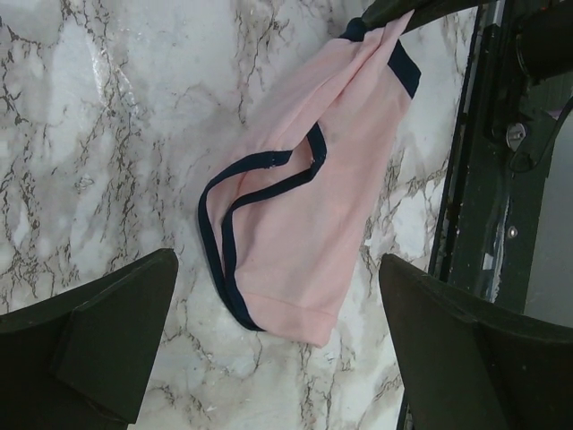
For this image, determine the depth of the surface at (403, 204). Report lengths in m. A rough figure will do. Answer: about 0.30 m
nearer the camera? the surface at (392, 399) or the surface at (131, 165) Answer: the surface at (131, 165)
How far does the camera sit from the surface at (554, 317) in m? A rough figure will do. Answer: about 0.40 m
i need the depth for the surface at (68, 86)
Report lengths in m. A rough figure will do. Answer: about 0.19 m
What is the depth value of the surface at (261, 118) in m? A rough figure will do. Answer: about 0.21 m
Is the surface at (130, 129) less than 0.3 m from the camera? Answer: yep
